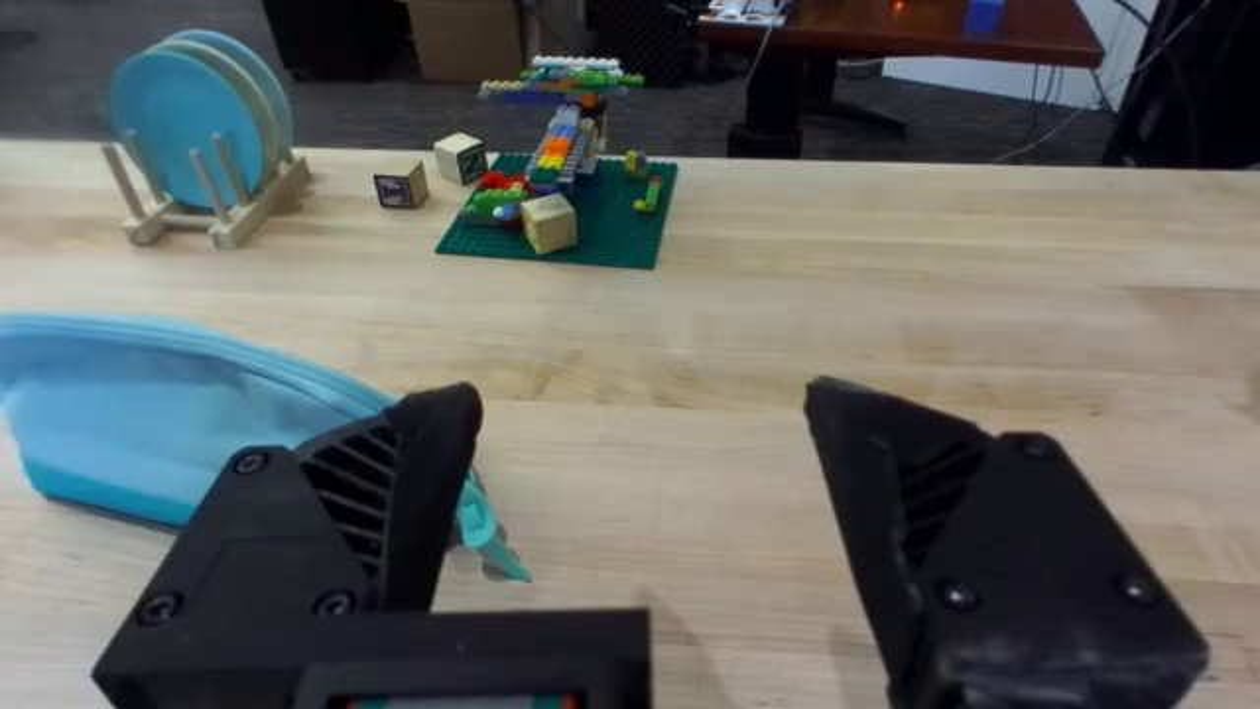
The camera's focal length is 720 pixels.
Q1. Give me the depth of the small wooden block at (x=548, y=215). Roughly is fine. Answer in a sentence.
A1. From where the picture was taken, the small wooden block at (x=548, y=215) is about 19 in away.

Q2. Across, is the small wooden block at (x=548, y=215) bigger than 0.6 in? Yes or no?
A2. Yes.

